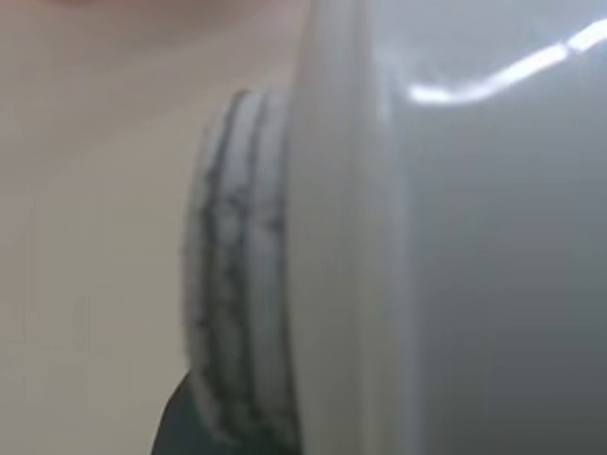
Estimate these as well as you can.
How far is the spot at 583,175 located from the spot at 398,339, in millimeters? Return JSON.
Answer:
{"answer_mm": 16}
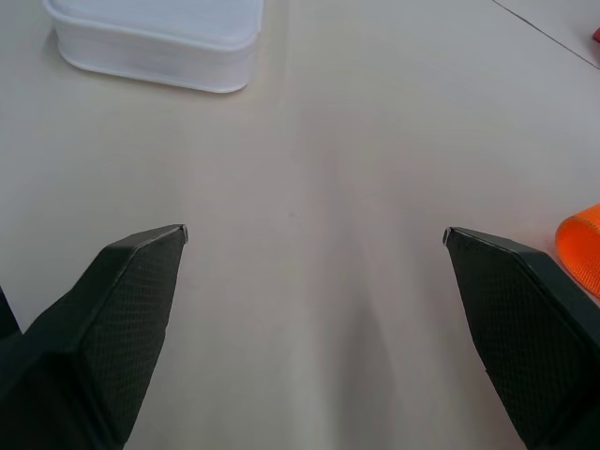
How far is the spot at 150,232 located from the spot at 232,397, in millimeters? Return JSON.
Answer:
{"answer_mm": 48}
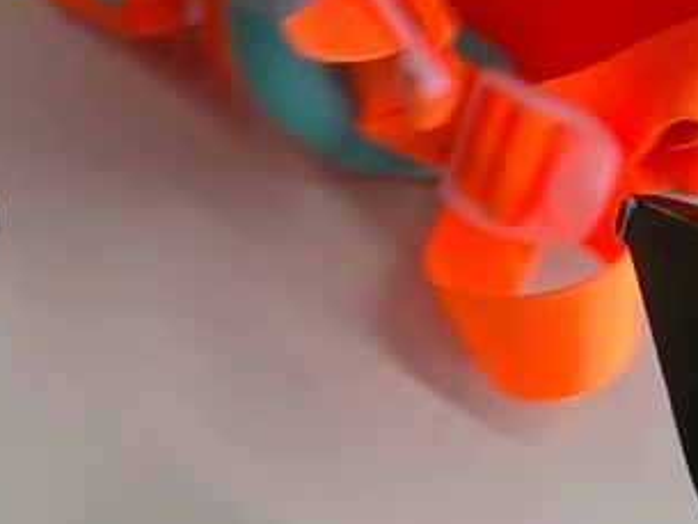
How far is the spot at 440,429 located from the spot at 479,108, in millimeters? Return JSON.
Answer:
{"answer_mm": 62}
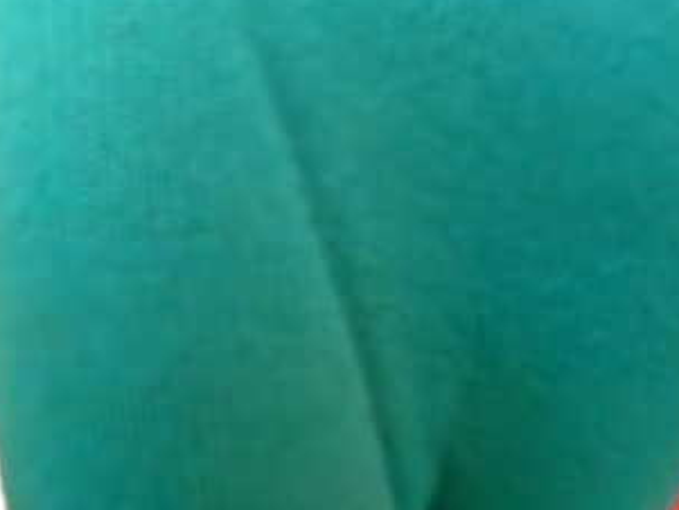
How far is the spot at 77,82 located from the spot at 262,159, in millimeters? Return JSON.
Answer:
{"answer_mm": 11}
